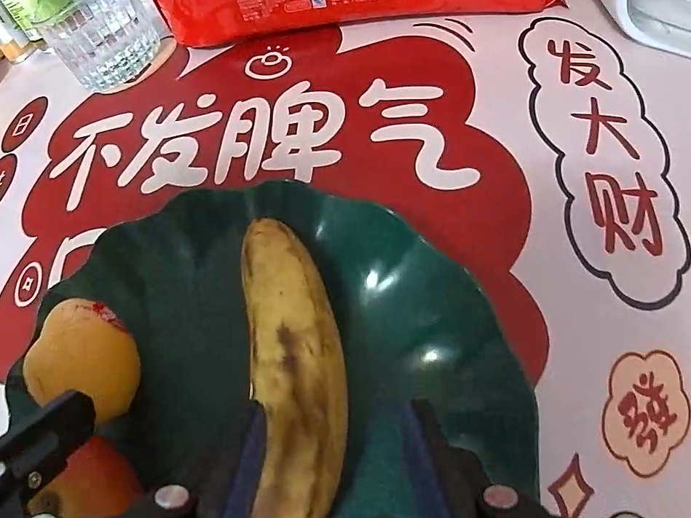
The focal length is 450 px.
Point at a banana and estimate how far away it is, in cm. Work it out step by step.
Location: (297, 358)
Opposite edges: (252, 396), (347, 397)
Size in pixels = sqrt((347 - 252)**2 + (397 - 396)**2) = 95 px
Actual size ~ 3.3 cm
Distance from the camera = focal length * actual size / size in pixels = 450 * 3.3 / 95 = 15.6 cm
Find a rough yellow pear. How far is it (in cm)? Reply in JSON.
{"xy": [87, 352], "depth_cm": 15.4}
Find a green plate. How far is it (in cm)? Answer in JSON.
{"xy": [419, 325], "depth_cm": 16.5}
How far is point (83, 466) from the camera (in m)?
0.14
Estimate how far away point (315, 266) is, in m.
0.18
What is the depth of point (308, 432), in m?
0.14
